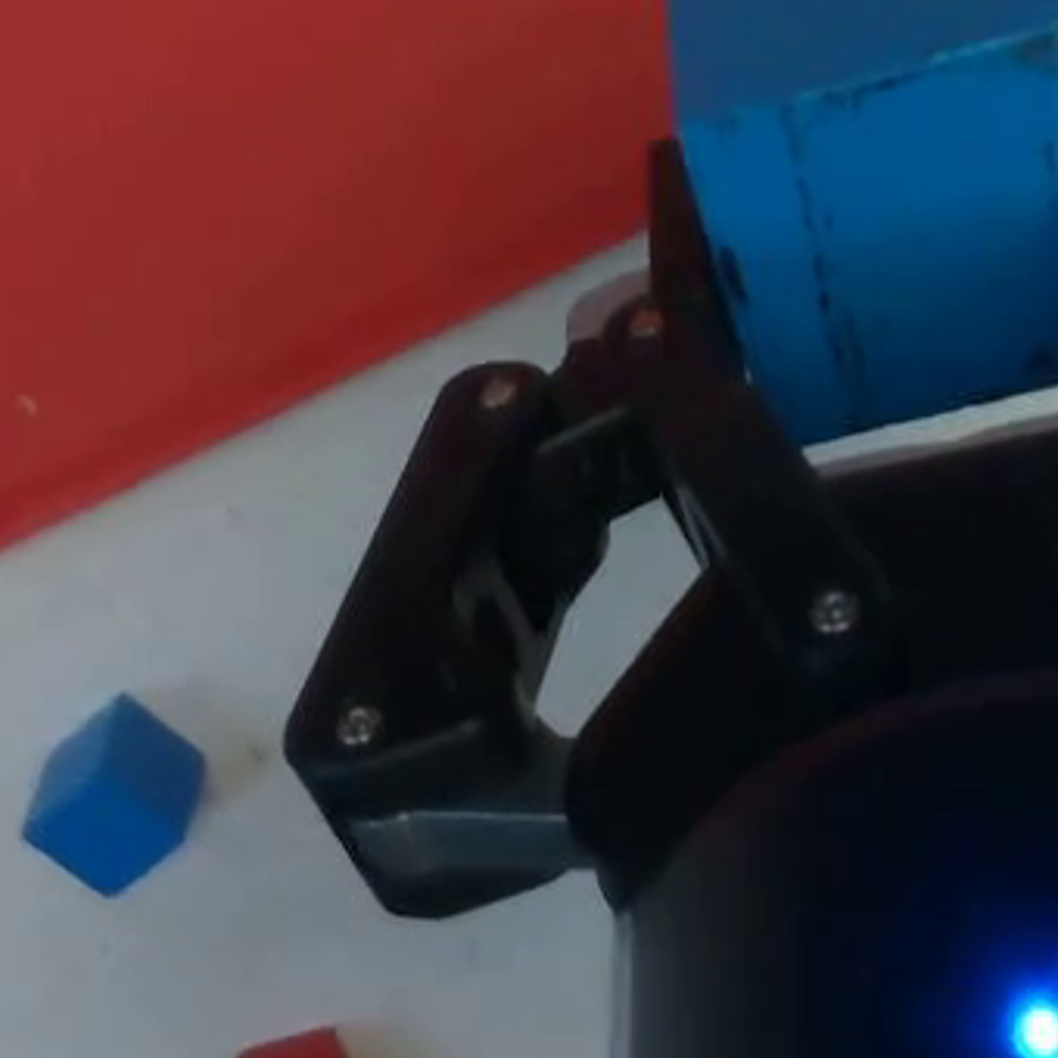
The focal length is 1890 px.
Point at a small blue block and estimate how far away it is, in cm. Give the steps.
Pixel: (119, 785)
Edge pixels: (63, 865), (170, 728)
Span in the image = sqrt((170 - 63)**2 + (865 - 728)**2) = 174 px
Real span ~ 3.9 cm
Depth = focal length * real span / span in the image = 1890 * 3.9 / 174 = 42.4 cm
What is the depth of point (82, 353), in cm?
41.2
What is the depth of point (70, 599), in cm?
44.4
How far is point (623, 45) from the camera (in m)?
0.382
